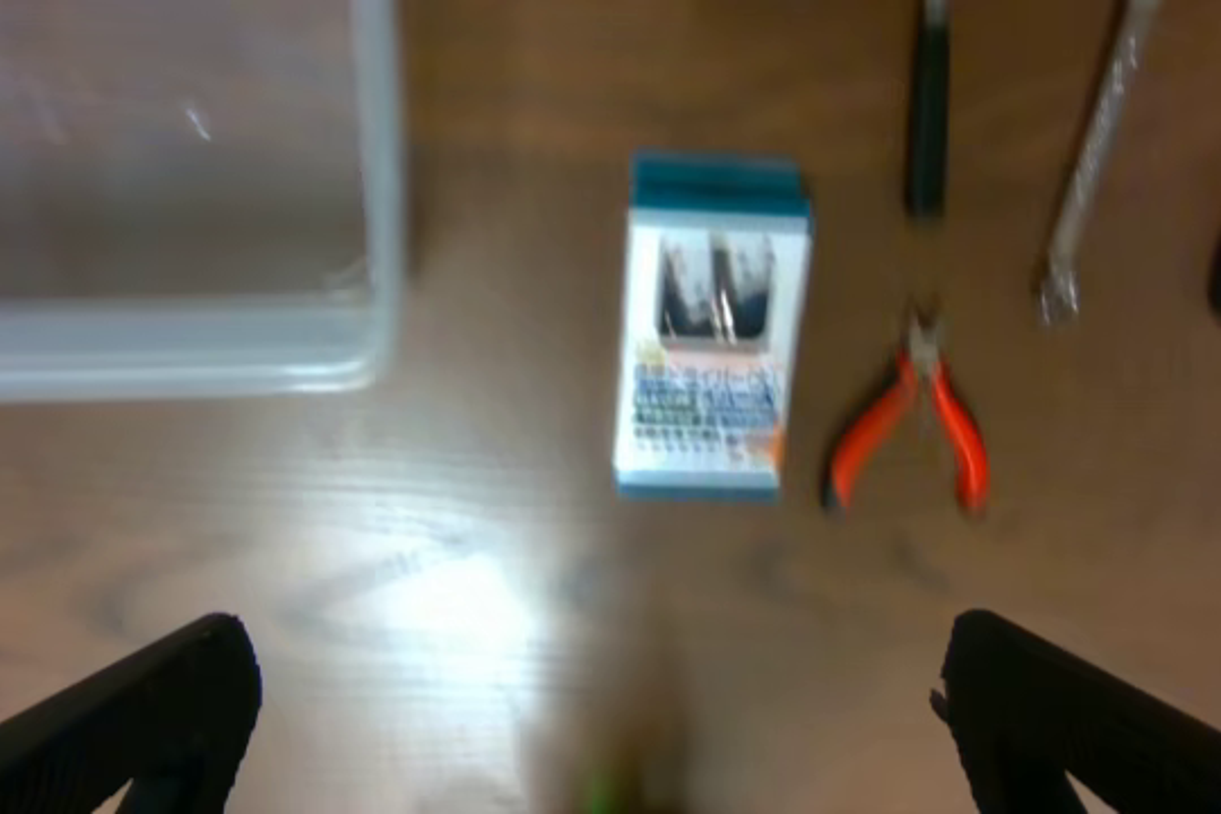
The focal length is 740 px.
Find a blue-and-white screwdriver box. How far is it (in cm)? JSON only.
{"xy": [720, 215], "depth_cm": 30.7}
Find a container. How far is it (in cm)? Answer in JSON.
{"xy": [136, 240], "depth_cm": 32.0}
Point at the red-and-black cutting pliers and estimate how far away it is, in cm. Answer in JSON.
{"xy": [921, 360], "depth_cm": 33.9}
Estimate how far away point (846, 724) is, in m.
0.406
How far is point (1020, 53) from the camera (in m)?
0.313
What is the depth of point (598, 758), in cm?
40.5
